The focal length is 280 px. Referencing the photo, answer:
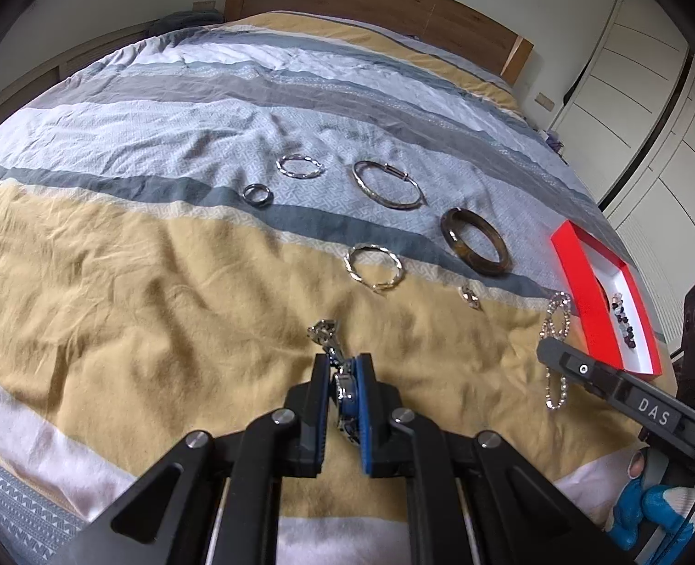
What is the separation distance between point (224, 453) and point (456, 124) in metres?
0.604

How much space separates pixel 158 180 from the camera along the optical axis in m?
0.177

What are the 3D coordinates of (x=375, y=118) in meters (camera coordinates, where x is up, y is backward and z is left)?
(0.225, -0.338, -0.039)

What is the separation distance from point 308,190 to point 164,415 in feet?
0.594

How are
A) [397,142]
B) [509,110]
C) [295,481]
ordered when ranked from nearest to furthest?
[295,481] < [397,142] < [509,110]

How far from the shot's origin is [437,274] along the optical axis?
0.656 ft

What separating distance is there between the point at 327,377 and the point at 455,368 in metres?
0.091

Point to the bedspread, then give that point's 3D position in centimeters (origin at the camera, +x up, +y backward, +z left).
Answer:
(141,277), at (0.3, -13.0, 11.8)

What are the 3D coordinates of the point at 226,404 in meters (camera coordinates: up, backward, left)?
(-0.056, -0.112, 0.055)

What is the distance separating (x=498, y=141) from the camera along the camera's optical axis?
510 mm

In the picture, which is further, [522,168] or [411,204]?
[522,168]

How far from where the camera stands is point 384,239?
0.203m

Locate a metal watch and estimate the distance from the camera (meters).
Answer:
(345, 392), 0.106 meters

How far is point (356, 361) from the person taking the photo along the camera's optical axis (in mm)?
119

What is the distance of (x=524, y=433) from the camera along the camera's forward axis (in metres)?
0.139

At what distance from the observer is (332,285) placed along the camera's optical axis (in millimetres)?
165

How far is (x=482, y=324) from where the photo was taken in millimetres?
185

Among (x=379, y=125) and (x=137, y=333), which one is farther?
(x=379, y=125)

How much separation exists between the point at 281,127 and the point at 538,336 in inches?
12.62
